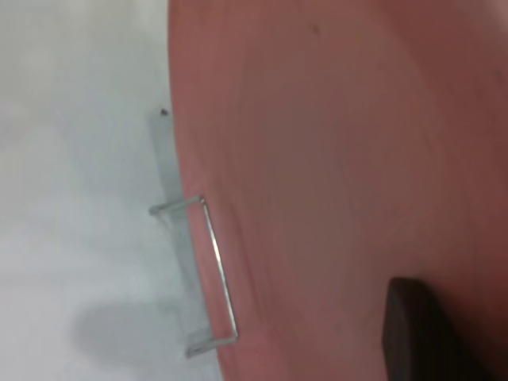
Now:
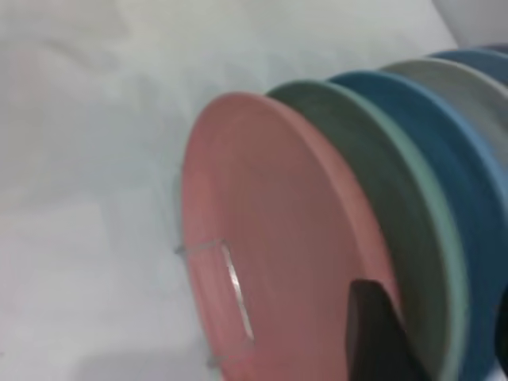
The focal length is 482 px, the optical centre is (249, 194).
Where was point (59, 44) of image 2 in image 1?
out of view
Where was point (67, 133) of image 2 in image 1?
[24, 56]
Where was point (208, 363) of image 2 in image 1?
[186, 348]
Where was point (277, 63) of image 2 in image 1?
out of view
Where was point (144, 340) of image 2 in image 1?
[107, 316]
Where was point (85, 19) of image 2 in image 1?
out of view
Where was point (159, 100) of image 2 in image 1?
[143, 23]
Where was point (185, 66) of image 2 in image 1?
out of view
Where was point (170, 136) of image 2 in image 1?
[154, 69]
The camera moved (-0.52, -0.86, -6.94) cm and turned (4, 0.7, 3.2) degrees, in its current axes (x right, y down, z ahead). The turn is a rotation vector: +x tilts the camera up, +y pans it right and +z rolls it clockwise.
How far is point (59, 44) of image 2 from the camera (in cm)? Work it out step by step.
In image 1: out of view, so can't triangulate
Estimated depth ≈ 38.3 cm
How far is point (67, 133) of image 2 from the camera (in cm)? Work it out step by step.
In image 1: (24, 56)
Lens distortion: small
With the camera's turn undone = (24, 56) rotated by (-4, -0.7, -3.2) degrees = (14, 104)
Disparity in x = 14 - 67 = -53 px
Pixels from centre = 14 - 249 = -235 px
Depth = (focal length * move right - pixels from centre * move ahead) / disparity = (482 * (-0.52) - (-235) * (-6.94)) / (-53) = (-250.64 - 1630.9) / (-53) = -1881.54 / (-53) = 35.5 cm
